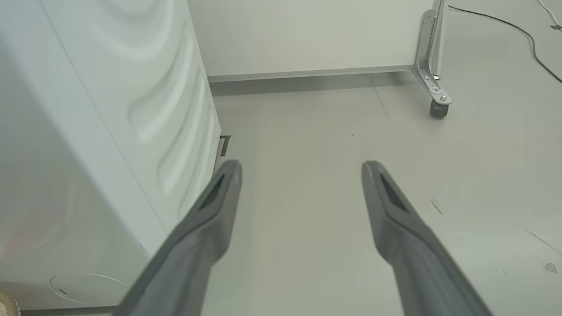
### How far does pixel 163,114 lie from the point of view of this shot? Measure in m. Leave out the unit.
0.46

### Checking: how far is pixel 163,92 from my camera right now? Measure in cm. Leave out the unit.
46

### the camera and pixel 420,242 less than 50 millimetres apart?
No.

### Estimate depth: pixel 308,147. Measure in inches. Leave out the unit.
31

